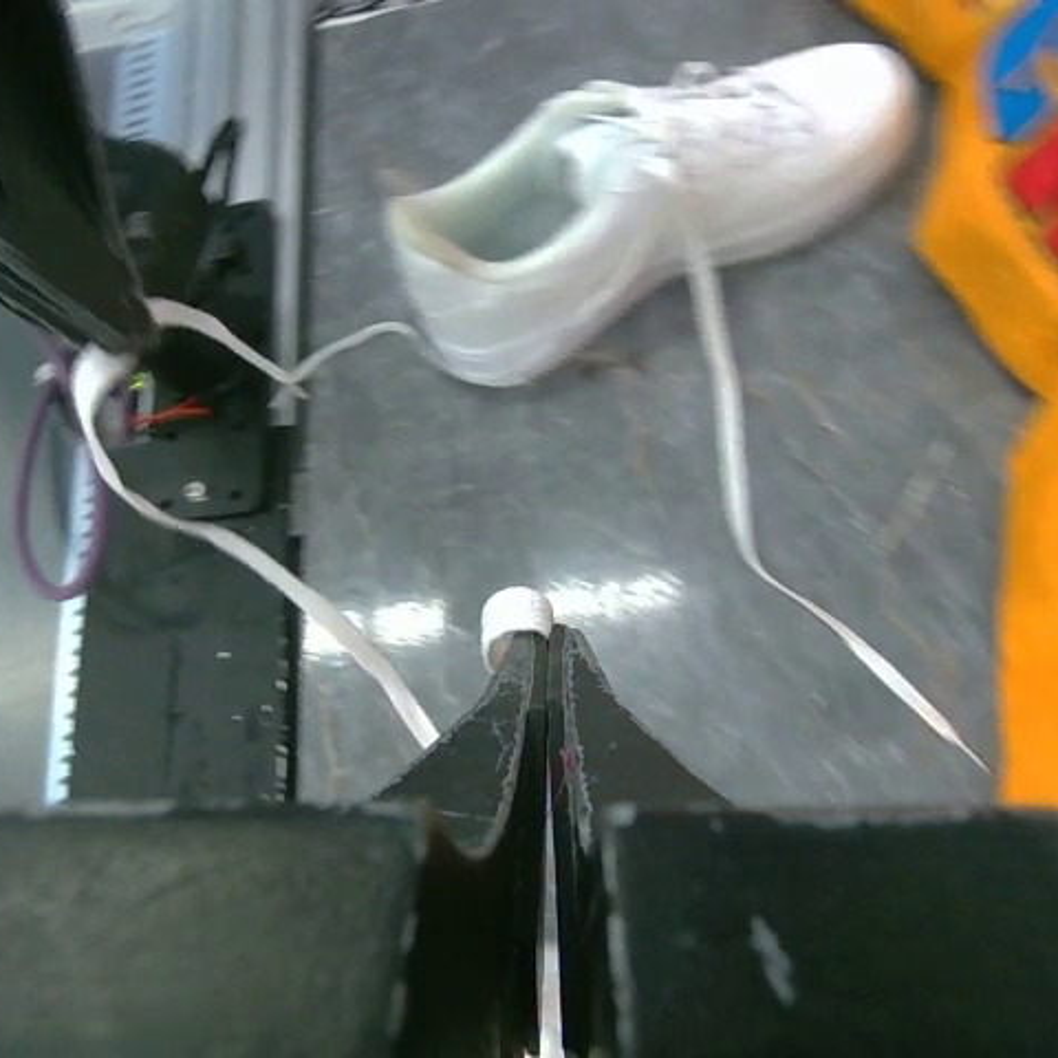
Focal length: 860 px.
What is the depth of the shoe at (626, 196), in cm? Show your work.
Real span ≈ 27.8 cm
Opposite edges: (415, 303), (901, 58)
Span in pixels = √((901 − 415)² + (303 − 58)²) = 544 px
Depth = focal length × real span / span in pixels = 860 × 27.8 / 544 = 43.9 cm
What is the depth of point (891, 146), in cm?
43.9
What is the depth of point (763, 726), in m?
0.40
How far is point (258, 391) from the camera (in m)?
0.48
